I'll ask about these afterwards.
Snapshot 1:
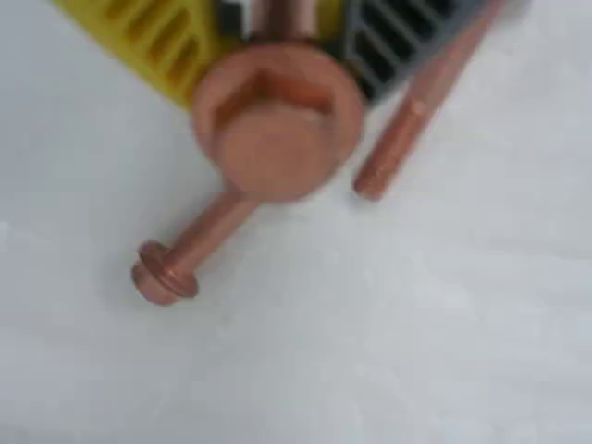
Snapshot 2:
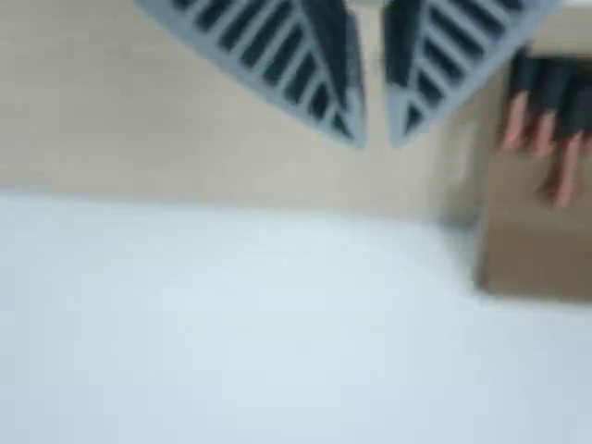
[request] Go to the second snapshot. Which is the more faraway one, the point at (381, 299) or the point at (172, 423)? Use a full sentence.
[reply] Of the point at (381, 299) and the point at (172, 423), the one with the larger depth is the point at (381, 299).
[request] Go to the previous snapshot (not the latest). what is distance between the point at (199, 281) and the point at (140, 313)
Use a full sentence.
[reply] The distance separating the point at (199, 281) and the point at (140, 313) is roughly 34 mm.
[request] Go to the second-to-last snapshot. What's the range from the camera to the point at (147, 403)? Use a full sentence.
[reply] Relative to the camera, the point at (147, 403) sits at a depth of 213 mm.
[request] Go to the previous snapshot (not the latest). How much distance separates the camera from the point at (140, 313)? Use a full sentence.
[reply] Relative to the camera, the point at (140, 313) sits at a depth of 225 mm.
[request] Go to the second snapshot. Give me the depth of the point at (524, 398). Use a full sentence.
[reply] The depth of the point at (524, 398) is 389 mm.
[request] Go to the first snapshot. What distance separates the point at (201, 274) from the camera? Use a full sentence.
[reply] Measured from the camera, the point at (201, 274) is 234 mm away.
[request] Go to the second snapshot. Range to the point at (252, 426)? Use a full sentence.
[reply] The image puts the point at (252, 426) at a depth of 395 mm.
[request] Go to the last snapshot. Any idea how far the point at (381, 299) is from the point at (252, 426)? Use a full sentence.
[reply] The real-world distance between the point at (381, 299) and the point at (252, 426) is approximately 189 mm.
